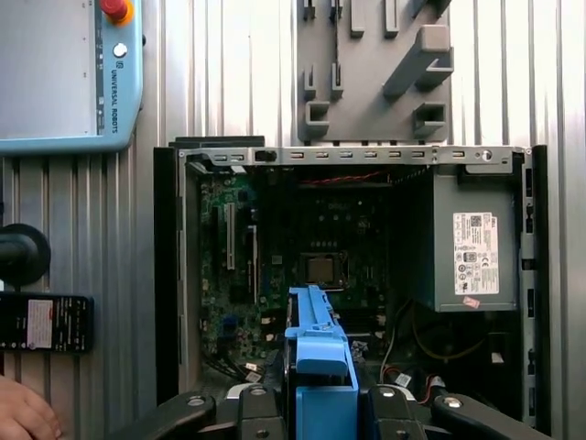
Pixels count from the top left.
<question>distance camera the spot at (518, 237)</question>
<answer>33.7cm.</answer>
<question>Check if the spot at (500, 135) is closer to camera than the spot at (434, 172). Return a boolean.</question>
<answer>False</answer>
<question>The spot at (178, 159) closer than 72cm to the lens? Return a boolean.</question>
<answer>True</answer>
<question>Report the point-to-point distance between the spot at (178, 159) and the spot at (49, 247).</question>
<answer>29.2cm.</answer>
<question>Distance from camera to the spot at (49, 247): does it exceed 80cm? Return a boolean.</question>
<answer>False</answer>
<question>Distance of the spot at (91, 294) from the lens?</question>
<answer>48.8cm.</answer>
<question>Could you estimate how far the spot at (105, 226) is from the camera?</question>
<answer>48.9cm.</answer>
